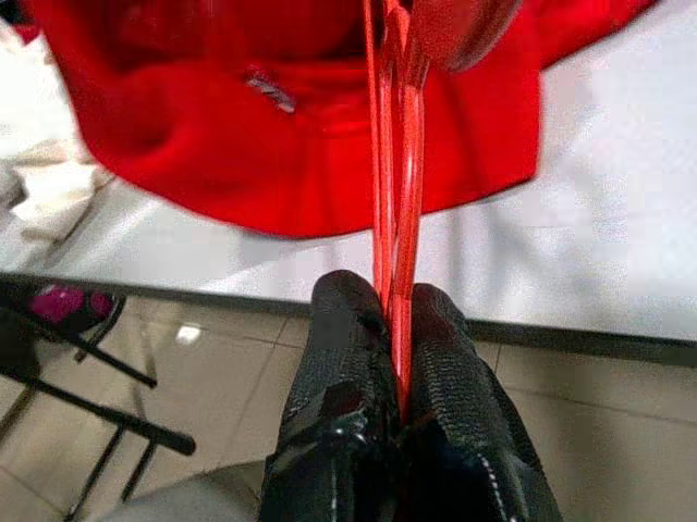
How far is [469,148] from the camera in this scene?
206 mm

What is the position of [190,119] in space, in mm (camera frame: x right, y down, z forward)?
(-74, -65, 211)

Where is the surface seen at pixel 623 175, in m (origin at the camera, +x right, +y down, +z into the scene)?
(0.107, -0.031, 0.169)

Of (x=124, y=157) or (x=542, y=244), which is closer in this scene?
(x=542, y=244)

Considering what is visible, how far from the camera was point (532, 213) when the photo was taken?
17.7cm

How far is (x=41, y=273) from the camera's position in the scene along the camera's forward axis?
34.8cm

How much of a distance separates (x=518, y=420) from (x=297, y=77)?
0.233m

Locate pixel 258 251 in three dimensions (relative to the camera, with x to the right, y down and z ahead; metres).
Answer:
(-0.047, -0.002, 0.238)

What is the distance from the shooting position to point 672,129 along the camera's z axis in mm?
172

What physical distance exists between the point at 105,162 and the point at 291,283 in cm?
10.5

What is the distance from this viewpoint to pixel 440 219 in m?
0.196

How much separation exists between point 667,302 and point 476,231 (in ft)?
0.231

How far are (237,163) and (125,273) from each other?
11.9 cm

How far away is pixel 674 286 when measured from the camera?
0.138 m

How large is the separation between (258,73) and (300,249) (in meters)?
0.101

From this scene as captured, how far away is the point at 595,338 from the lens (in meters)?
0.143

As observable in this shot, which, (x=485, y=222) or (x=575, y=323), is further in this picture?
(x=485, y=222)

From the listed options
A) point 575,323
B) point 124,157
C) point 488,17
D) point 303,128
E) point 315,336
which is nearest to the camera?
point 488,17

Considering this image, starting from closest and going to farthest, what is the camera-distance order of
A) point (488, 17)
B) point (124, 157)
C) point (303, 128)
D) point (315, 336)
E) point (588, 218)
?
1. point (488, 17)
2. point (315, 336)
3. point (588, 218)
4. point (124, 157)
5. point (303, 128)

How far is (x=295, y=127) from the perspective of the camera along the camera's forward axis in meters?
0.252

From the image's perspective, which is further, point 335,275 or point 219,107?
point 219,107

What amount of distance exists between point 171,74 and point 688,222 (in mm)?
218

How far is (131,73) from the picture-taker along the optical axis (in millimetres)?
198
